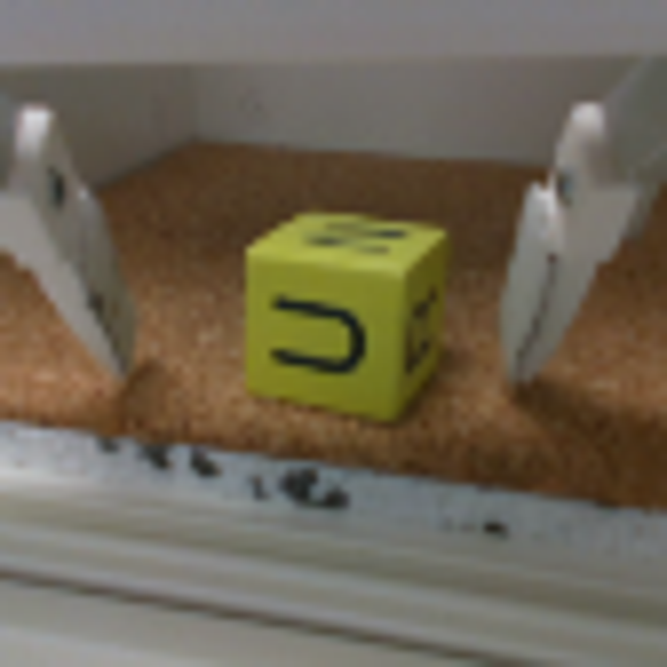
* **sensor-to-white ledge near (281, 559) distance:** 139mm
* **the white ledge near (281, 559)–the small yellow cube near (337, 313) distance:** 45mm
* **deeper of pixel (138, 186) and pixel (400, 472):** pixel (138, 186)
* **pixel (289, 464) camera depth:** 153mm
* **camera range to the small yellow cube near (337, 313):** 154mm
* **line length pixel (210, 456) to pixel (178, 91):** 293mm
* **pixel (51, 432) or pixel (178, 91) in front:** pixel (51, 432)
